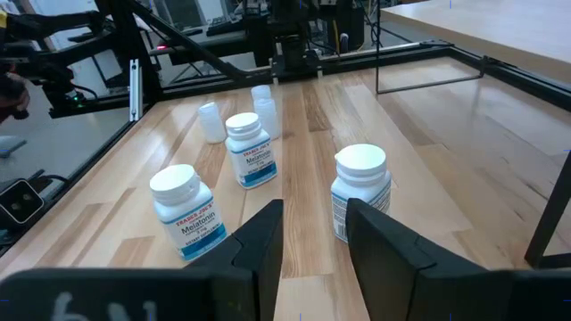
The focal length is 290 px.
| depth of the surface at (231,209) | 33.4 centimeters |
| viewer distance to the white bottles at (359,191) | 22.6 centimeters |
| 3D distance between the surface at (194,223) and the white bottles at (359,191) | 14.8 centimeters |
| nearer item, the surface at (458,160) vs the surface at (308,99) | the surface at (458,160) |
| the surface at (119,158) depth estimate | 49.8 centimeters |
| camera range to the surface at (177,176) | 25.1 centimeters |
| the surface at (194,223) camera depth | 26.0 centimeters |
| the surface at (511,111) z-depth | 42.0 centimeters |
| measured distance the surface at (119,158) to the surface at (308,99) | 36.7 centimeters |
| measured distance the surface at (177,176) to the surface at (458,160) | 31.7 centimeters |
